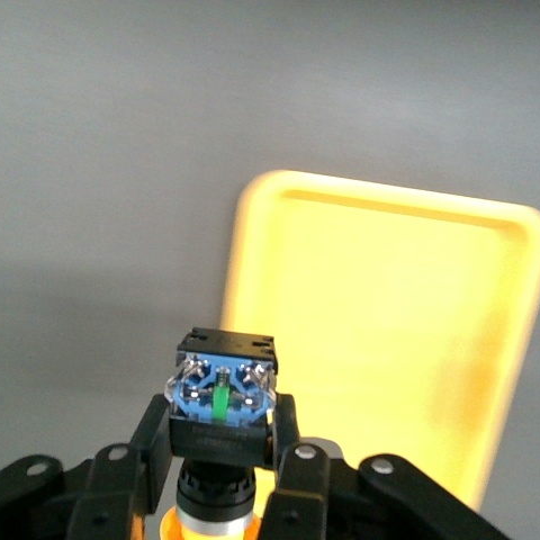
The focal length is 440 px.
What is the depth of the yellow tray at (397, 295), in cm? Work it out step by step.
Physical size ≈ 28.0 cm
Edges: (228, 278), (519, 363)
Size in pixels = √((519 − 228)² + (363 − 278)²) = 303 px
Depth = focal length × physical size / size in pixels = 440 × 28.0 / 303 = 40.7 cm
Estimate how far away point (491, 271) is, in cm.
40.6
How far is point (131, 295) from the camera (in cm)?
40.8
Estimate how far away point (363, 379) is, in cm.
42.8
